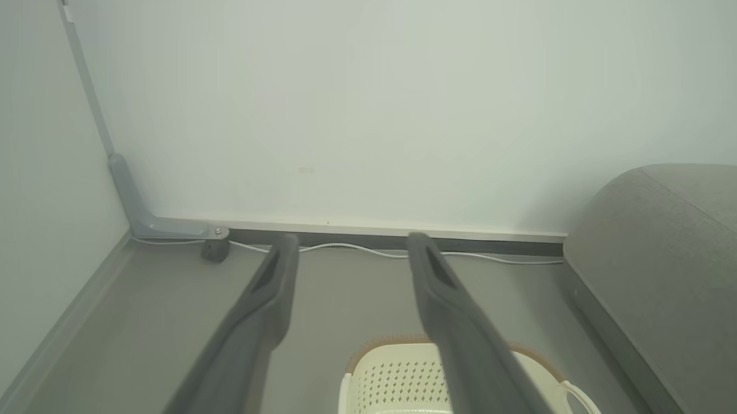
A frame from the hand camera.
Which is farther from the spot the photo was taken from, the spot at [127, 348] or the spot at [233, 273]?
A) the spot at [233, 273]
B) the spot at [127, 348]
A) the spot at [233, 273]

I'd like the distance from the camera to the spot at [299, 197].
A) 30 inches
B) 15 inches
A) 30 inches

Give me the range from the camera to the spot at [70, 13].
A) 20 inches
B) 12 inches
A) 20 inches

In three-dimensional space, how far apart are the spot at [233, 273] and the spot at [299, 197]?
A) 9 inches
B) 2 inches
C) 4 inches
A) 9 inches

